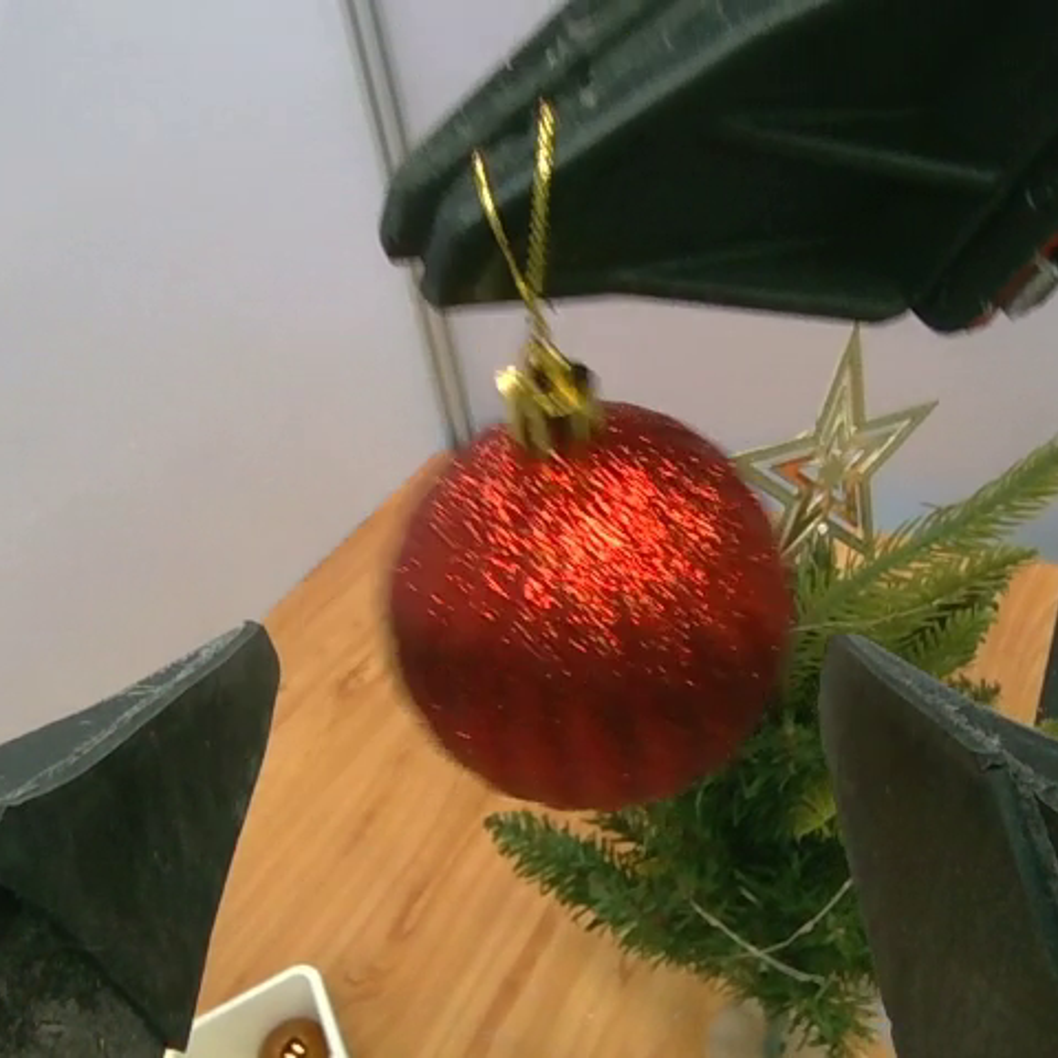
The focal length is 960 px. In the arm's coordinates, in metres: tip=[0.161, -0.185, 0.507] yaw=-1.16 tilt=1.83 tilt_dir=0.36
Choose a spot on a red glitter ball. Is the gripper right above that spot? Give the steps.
Red glitter ball: at (589, 578)
Going straight down, the gripper lands at: (541, 649)
Offset right in the image: about 0.012 m
Offset up in the image: about -0.025 m, after correcting for the viewing angle (in raw pixels, the point is above the landing spot)
Image right, in the arm's axes = (cos(yaw), sin(yaw)) = (cos(-1.16), sin(-1.16)) = (0.399, -0.917)
Image up, in the arm's axes = (-sin(yaw), cos(yaw)) = (0.917, 0.399)
Move = offset right * image right + offset up * image up = 0.012 * (0.399, -0.917) + (-0.025) * (0.917, 0.399) = (-0.018, -0.021) m
Target = tip + move = (0.161, -0.185) + (-0.018, -0.021) = (0.143, -0.206) m
Length of the move = sqrt((-0.018)^2 + (-0.021)^2) = 0.028 m
Lined up (within 0.02 m)? 0.028 >= 0.02, so no
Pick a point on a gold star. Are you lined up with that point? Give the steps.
Gold star: at (816, 468)
Going straight down, the gripper lands at: (541, 649)
Offset right in the image: about 0.077 m
Offset up in the image: about 0.153 m
Image right, in the arm's axes = (cos(yaw), sin(yaw)) = (cos(-1.16), sin(-1.16)) = (0.399, -0.917)
Image up, in the arm's axes = (-sin(yaw), cos(yaw)) = (0.917, 0.399)
Move = offset right * image right + offset up * image up = 0.077 * (0.399, -0.917) + 0.153 * (0.917, 0.399) = (0.171, -0.010) m
Target = tip + move = (0.161, -0.185) + (0.171, -0.010) = (0.332, -0.195) m
Length of the move = sqrt(0.171^2 + (-0.010)^2) = 0.171 m
Lined up (within 0.02 m)? 0.171 >= 0.02, so no
